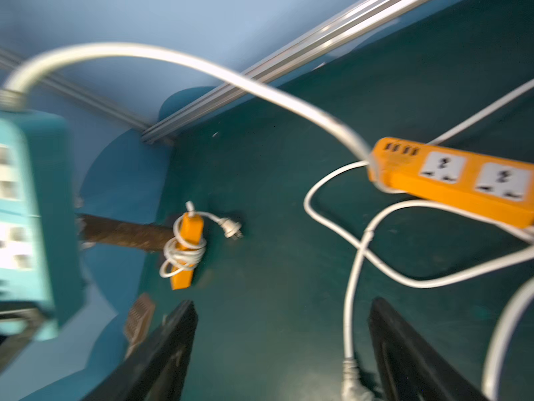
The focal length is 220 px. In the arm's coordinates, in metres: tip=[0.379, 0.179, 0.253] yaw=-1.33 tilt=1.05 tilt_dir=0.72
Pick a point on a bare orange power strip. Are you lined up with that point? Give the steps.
Bare orange power strip: pixel (498, 188)
Where the gripper would land if lowered straight down: (405, 304)
Gap right in the picture ≈ 0.108 m
Gap up in the picture ≈ 0.095 m
Picture right, in the arm's axes = (cos(yaw), sin(yaw)) = (cos(-1.33), sin(-1.33)) = (0.238, -0.971)
Picture up, in the arm's axes = (-sin(yaw), cos(yaw)) = (0.971, 0.238)
Move = gap right × picture right + gap up × picture up = 0.108 × (0.238, -0.971) + 0.095 × (0.971, 0.238) = (0.118, -0.082) m
Goal = tip + move = (0.379, 0.179) + (0.118, -0.082) = (0.497, 0.097) m
Distance to move = √(0.118² + (-0.082)²) = 0.144 m
Lined up (within 0.02 m)? 0.144 ≥ 0.02, so no
